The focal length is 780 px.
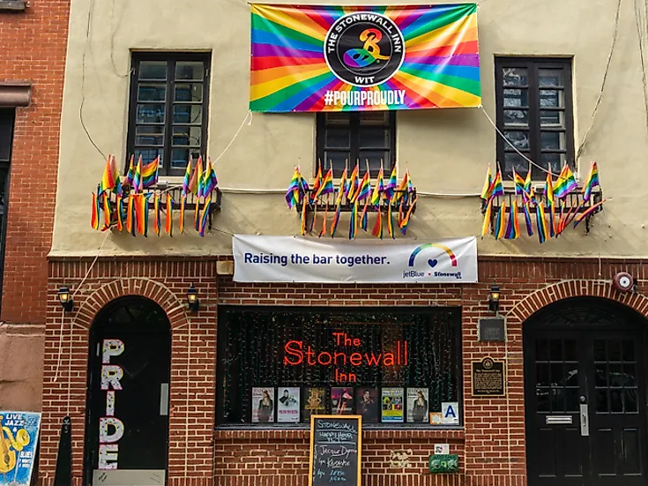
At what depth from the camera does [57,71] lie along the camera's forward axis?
35.6 ft

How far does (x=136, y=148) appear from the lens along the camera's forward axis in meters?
10.6

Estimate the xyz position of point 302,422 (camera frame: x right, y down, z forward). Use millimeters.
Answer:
(-266, 2319, 10245)

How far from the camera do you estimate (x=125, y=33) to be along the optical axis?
10.6 metres

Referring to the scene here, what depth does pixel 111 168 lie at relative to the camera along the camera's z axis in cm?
992

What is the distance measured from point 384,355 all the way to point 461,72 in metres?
3.88

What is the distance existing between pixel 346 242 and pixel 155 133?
2964mm

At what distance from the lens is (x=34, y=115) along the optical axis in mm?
10782

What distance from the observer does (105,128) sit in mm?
10458

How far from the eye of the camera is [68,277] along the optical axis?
10.2 meters

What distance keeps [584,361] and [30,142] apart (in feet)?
26.0

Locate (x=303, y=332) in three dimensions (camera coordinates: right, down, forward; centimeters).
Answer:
(-26, 119, 1039)

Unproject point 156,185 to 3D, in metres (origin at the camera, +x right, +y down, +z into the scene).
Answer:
(-2.12, -0.73, 10.12)

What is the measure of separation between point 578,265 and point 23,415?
7.35 m

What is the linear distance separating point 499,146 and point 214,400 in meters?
4.97

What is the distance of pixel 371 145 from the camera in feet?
34.4

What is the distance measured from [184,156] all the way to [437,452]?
509 centimetres

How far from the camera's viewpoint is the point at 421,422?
33.3 feet
